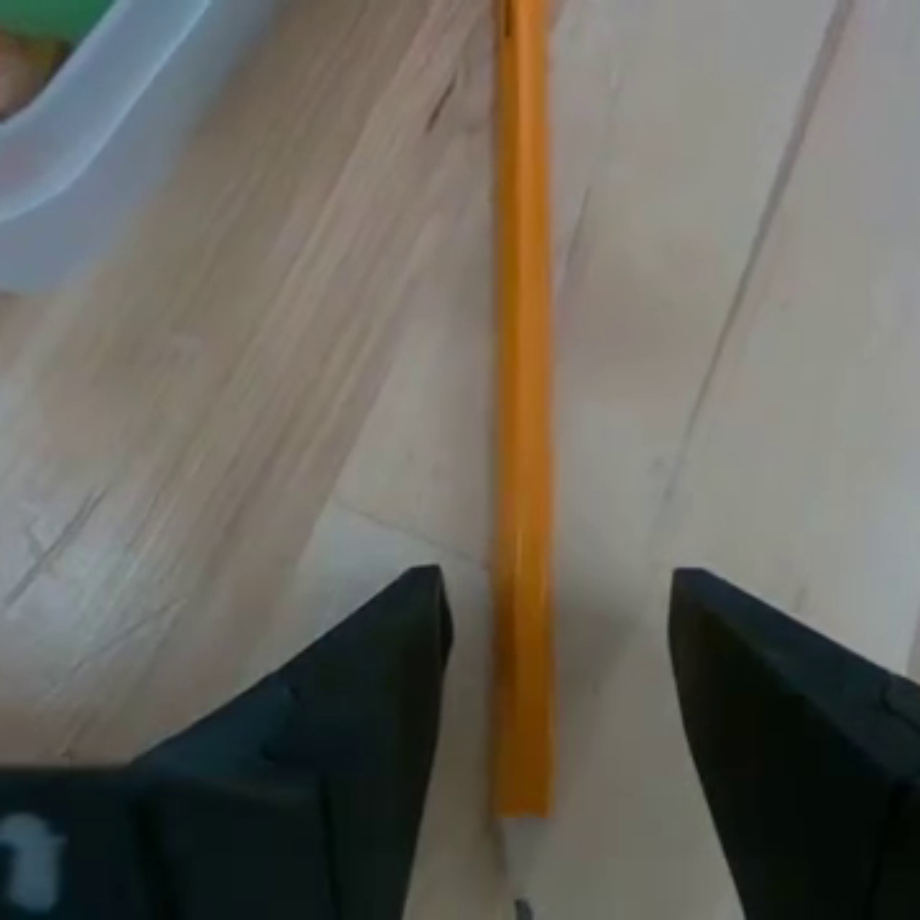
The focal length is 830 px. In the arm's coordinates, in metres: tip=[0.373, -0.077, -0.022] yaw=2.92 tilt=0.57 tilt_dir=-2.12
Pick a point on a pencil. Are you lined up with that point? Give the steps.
Pencil: pixel (514, 540)
Going straight down, the gripper lands at: (560, 613)
Gap right in the image ≈ -0.009 m
Gap up in the image ≈ 0.008 m
Image right, in the arm's axes = (cos(yaw), sin(yaw)) = (cos(2.92), sin(2.92)) = (-0.976, 0.220)
Image up, in the arm's axes = (-sin(yaw), cos(yaw)) = (-0.220, -0.976)
Move = gap right · image right + gap up · image up = -0.009 · (-0.976, 0.220) + 0.008 · (-0.220, -0.976) = (0.007, -0.010) m
Target = tip + move = (0.373, -0.077) + (0.007, -0.010) = (0.380, -0.087) m
Distance to move = √(0.007² + (-0.010)²) = 0.012 m
Lined up (within 0.02 m)? 0.012 < 0.02, so yes
